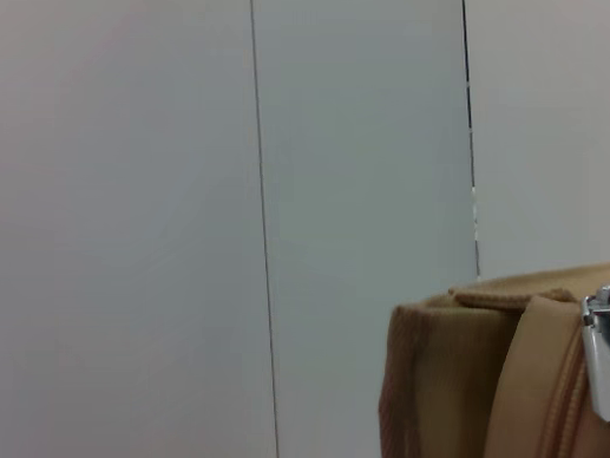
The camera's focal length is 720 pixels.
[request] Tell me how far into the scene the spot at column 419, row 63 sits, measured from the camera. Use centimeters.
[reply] approximately 83.1 cm
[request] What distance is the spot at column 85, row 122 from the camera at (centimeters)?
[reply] approximately 43.8 cm
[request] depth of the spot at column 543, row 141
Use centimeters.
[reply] approximately 88.2 cm
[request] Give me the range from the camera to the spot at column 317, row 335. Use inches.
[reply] approximately 25.6 in
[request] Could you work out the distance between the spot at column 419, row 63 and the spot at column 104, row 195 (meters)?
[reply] approximately 0.490 m
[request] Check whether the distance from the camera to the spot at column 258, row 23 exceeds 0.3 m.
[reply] yes
